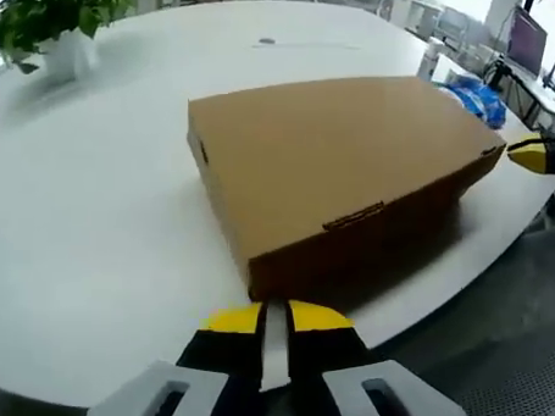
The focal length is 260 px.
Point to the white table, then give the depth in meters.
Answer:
(60,216), 0.223 meters

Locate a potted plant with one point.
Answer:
(60, 9)

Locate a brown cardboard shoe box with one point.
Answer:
(347, 170)

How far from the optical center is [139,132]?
0.308 metres

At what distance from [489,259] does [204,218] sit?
340mm

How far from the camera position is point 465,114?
0.220 metres

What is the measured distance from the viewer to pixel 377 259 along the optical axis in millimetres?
233

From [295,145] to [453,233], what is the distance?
0.756 ft

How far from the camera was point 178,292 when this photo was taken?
0.660 feet

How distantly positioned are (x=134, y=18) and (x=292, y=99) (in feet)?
3.275

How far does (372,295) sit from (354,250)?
0.079 m

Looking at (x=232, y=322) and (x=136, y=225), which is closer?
(x=232, y=322)

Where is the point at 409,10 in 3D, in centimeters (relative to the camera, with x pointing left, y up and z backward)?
(-216.4, 314.8, -283.8)

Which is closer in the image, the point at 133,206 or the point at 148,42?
the point at 133,206

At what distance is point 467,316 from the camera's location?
20.2cm

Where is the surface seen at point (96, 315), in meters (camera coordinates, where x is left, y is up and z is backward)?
(0.162, -0.100, -0.176)

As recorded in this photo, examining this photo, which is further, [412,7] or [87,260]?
[412,7]

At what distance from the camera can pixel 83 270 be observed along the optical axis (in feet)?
0.644

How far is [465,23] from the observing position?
8.242 feet

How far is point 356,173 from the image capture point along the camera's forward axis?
14.8cm
